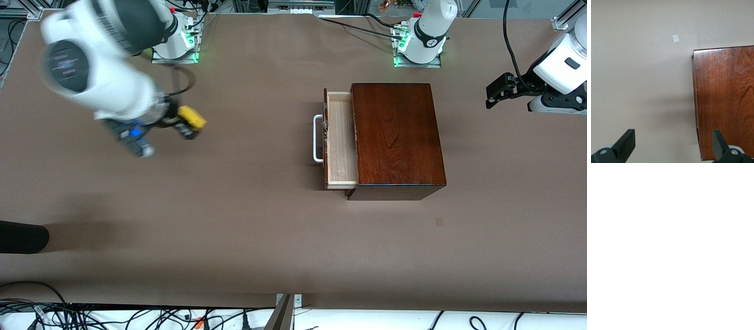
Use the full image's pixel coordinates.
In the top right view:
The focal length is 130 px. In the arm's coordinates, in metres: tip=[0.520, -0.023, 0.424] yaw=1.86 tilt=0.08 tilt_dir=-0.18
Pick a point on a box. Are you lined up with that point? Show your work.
Box: at (740, 98)
Going straight down, the gripper lands at: (683, 81)
Offset right in the image ≈ 0.170 m
Offset up in the image ≈ -0.020 m
Image right, in the arm's axes = (cos(yaw), sin(yaw)) = (cos(1.86), sin(1.86)) = (-0.285, 0.958)
Image up, in the arm's axes = (-sin(yaw), cos(yaw)) = (-0.958, -0.285)
Move = offset right × image right + offset up × image up = 0.170 × (-0.285, 0.958) + (-0.020) × (-0.958, -0.285) = (-0.029, 0.169) m
New position = tip + move = (0.520, -0.023) + (-0.029, 0.169) = (0.491, 0.146) m
Distance to move = √((-0.029)² + 0.169²) = 0.171 m
Lined up (within 0.02 m)? 0.171 ≥ 0.02, so no
